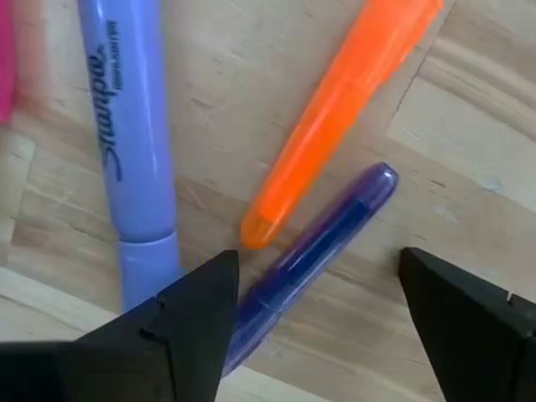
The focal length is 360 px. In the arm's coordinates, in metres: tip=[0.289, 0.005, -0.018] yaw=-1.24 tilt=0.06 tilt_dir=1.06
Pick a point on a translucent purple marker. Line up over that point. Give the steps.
Translucent purple marker: pixel (313, 257)
Going straight down, the gripper lands at: (326, 263)
Error right in the picture ≈ -0.004 m
Error up in the picture ≈ 0.006 m
Picture right, in the arm's axes = (cos(yaw), sin(yaw)) = (cos(-1.24), sin(-1.24)) = (0.325, -0.946)
Picture up, in the arm's axes = (-sin(yaw), cos(yaw)) = (0.946, 0.325)
Move = error right × picture right + error up × picture up = -0.004 × (0.325, -0.946) + 0.006 × (0.946, 0.325) = (0.004, 0.006) m
Goal = tip + move = (0.289, 0.005) + (0.004, 0.006) = (0.293, 0.011) m
Length of the move = √(0.004² + 0.006²) = 0.007 m
Lined up before moving (within 0.02 m)? 0.007 < 0.02, so yes
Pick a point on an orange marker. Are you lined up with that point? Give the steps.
Orange marker: pixel (346, 112)
Going straight down, the gripper lands at: (326, 263)
Error right in the picture ≈ 0.003 m
Error up in the picture ≈ 0.046 m
Picture right, in the arm's axes = (cos(yaw), sin(yaw)) = (cos(-1.24), sin(-1.24)) = (0.325, -0.946)
Picture up, in the arm's axes = (-sin(yaw), cos(yaw)) = (0.946, 0.325)
Move = error right × picture right + error up × picture up = 0.003 × (0.325, -0.946) + 0.046 × (0.946, 0.325) = (0.044, 0.012) m
Goal = tip + move = (0.289, 0.005) + (0.044, 0.012) = (0.333, 0.017) m
Length of the move = √(0.044² + 0.012²) = 0.046 m
Lined up (within 0.02 m)? 0.046 ≥ 0.02, so no
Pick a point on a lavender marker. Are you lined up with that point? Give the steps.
Lavender marker: pixel (123, 134)
Going straight down, the gripper lands at: (326, 263)
Error right in the picture ≈ -0.048 m
Error up in the picture ≈ 0.041 m
Picture right, in the arm's axes = (cos(yaw), sin(yaw)) = (cos(-1.24), sin(-1.24)) = (0.325, -0.946)
Picture up, in the arm's axes = (-sin(yaw), cos(yaw)) = (0.946, 0.325)
Move = error right × picture right + error up × picture up = -0.048 × (0.325, -0.946) + 0.041 × (0.946, 0.325) = (0.023, 0.059) m
Goal = tip + move = (0.289, 0.005) + (0.023, 0.059) = (0.312, 0.064) m
Length of the move = √(0.023² + 0.059²) = 0.063 m
Lined up (within 0.02 m)? 0.063 ≥ 0.02, so no
